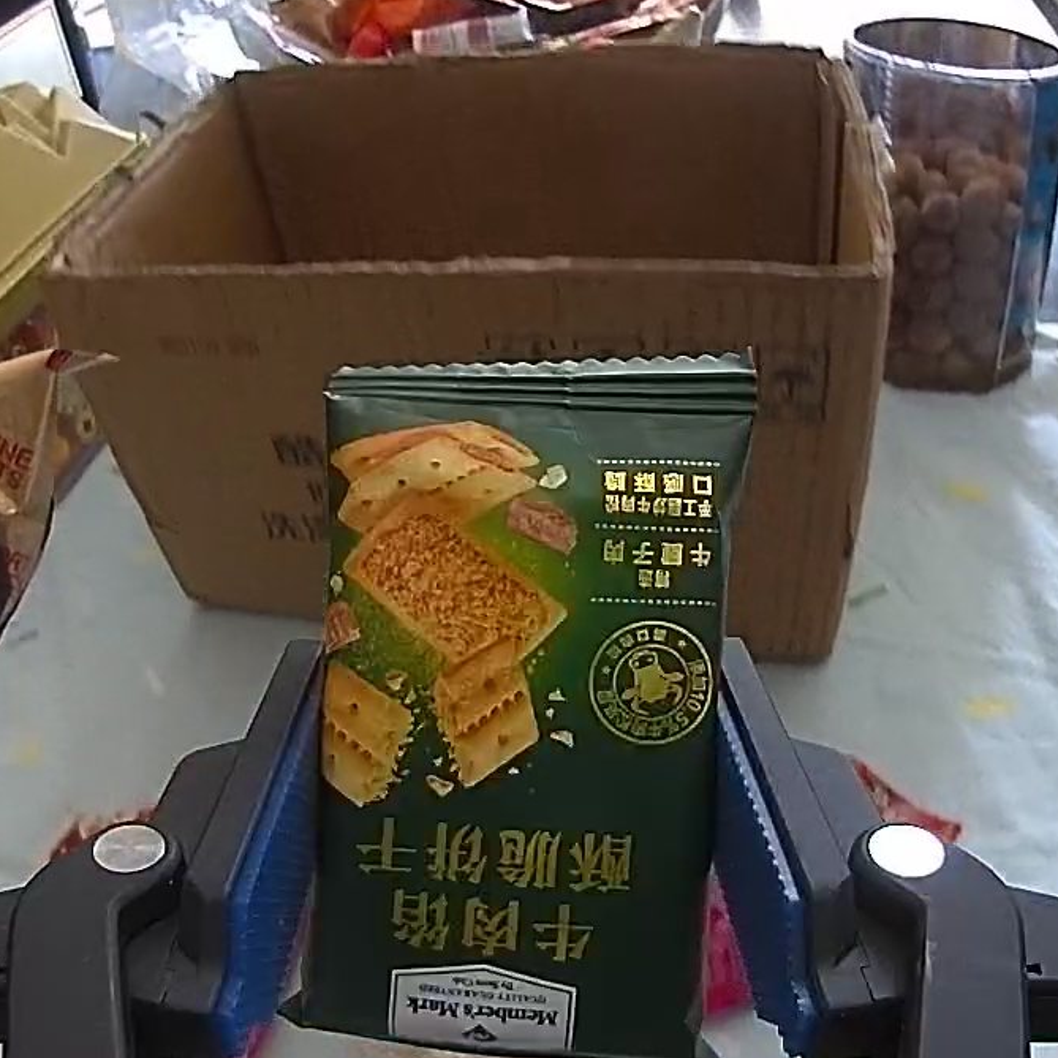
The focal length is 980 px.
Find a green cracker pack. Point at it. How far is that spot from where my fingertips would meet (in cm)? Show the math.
Where the fingertips would meet: pixel (521, 670), depth ≈ 12.9 cm
Green cracker pack: pixel (530, 522), depth ≈ 11.0 cm
Ahead = object depth − fingertip depth = 11.0 − 12.9 = -1.9 cm
Right of the fingertips ≈ 0.1 cm
Down from the fingertips ≈ -2.3 cm
Straight-line distance = √(ahead² + right² + down²) = √((-1.9)² + 0.1² + (-2.3)²) = 3.0 cm
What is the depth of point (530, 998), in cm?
9.2
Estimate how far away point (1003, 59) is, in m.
0.361
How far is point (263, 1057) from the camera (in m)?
0.214
